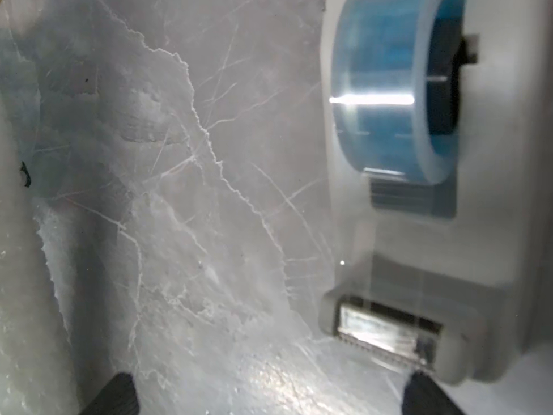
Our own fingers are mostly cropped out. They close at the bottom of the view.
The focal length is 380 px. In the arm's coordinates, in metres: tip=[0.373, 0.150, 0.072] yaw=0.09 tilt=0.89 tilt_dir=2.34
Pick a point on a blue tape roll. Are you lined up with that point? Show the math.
Blue tape roll: at (394, 9)
Spot straight below the gripper: (358, 349)
Offset right in the image ≈ 0.040 m
Offset up in the image ≈ 0.078 m
Image right, in the arm's axes = (cos(yaw), sin(yaw)) = (cos(0.09), sin(0.09)) = (0.996, 0.090)
Image up, in the arm's axes = (-sin(yaw), cos(yaw)) = (-0.090, 0.996)
Move = offset right × image right + offset up × image up = 0.040 × (0.996, 0.090) + 0.078 × (-0.090, 0.996) = (0.033, 0.081) m
Goal = tip + move = (0.373, 0.150) + (0.033, 0.081) = (0.406, 0.231) m
Length of the move = √(0.033² + 0.081²) = 0.087 m
Lined up (within 0.02 m)? 0.087 ≥ 0.02, so no
